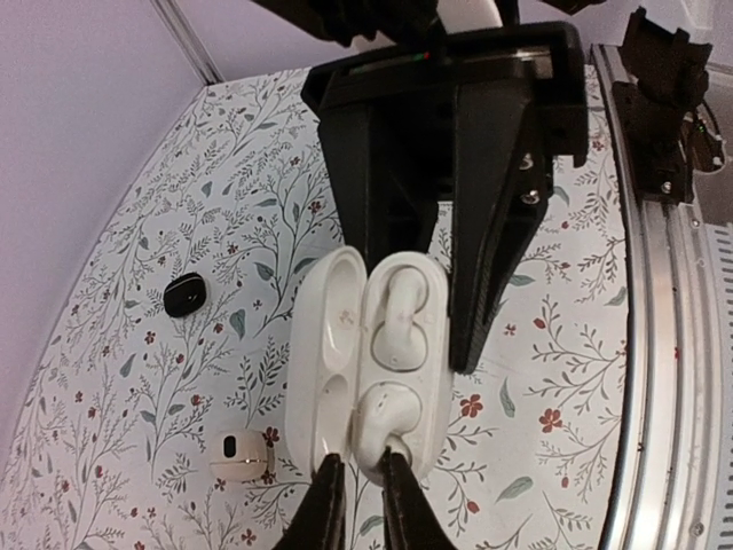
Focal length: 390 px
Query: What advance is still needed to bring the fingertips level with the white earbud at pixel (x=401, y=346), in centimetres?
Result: 1.7 centimetres
